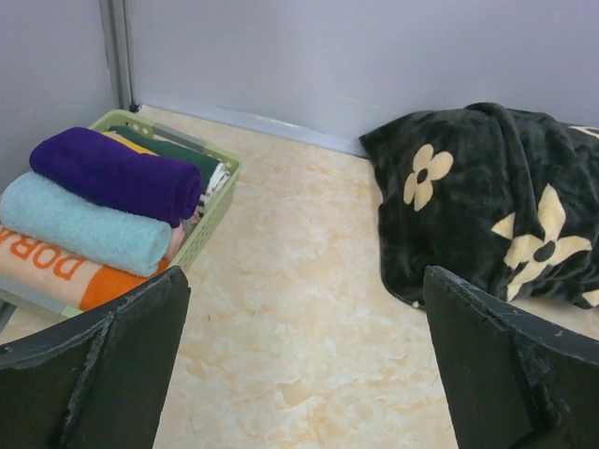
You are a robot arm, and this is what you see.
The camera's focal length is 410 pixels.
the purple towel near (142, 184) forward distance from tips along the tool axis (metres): 0.211
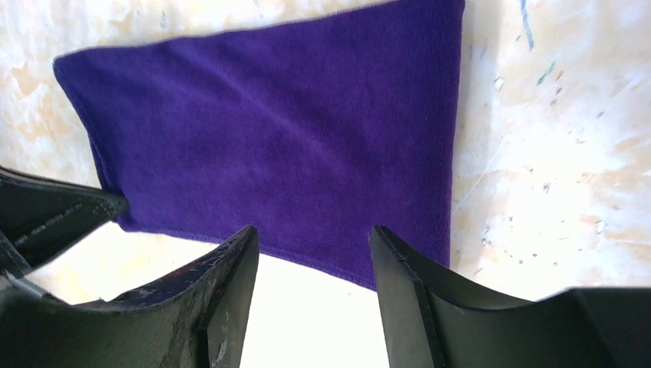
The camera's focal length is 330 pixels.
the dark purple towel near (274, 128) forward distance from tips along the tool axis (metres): 0.085
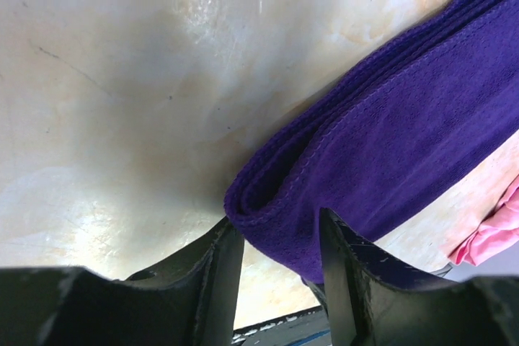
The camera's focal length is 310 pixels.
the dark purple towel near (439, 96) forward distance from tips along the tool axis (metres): 0.056
